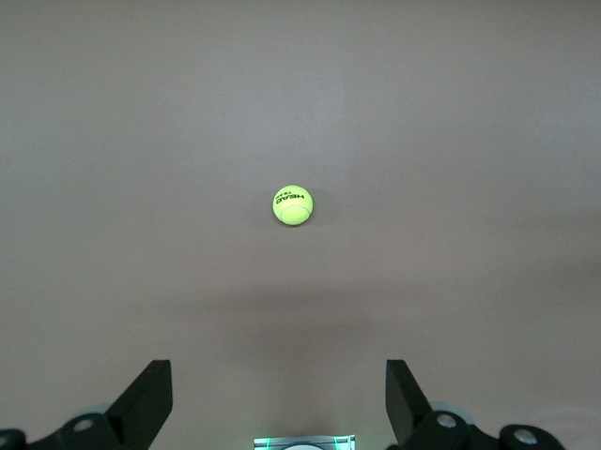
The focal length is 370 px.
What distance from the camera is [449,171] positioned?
0.62m

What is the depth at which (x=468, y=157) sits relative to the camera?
24.35 inches

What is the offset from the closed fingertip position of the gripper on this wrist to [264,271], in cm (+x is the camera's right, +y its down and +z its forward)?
(-5.8, 1.2, 47.7)

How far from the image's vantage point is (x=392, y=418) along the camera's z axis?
141 millimetres

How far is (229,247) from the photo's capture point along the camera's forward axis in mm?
633

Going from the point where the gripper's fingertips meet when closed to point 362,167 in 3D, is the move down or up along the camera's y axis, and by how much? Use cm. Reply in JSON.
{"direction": "up", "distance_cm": 16.7}

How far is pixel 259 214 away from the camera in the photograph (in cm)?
62.5

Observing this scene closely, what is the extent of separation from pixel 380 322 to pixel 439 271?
0.458 ft

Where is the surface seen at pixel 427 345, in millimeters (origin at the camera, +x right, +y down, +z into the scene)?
(229, 215, 668)

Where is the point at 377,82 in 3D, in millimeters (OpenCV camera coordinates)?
(121, -242, 596)

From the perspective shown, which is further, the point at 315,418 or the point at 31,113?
the point at 315,418

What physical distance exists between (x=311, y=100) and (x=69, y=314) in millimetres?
565

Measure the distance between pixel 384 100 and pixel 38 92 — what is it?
564mm

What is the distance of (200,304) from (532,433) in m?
0.61

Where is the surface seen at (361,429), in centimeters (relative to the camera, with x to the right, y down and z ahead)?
(11.0, 38.4, 69.0)

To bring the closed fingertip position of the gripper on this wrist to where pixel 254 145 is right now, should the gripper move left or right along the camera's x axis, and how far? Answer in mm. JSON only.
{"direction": "left", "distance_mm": 70}

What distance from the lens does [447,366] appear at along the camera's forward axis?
26.52 inches

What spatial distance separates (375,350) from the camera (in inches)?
26.31

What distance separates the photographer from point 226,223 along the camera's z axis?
2.055 feet

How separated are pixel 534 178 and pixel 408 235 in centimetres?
23.8

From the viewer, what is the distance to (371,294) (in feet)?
2.14

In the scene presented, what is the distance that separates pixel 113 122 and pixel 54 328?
15.00 inches

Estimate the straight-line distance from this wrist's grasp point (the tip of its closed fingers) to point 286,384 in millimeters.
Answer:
559
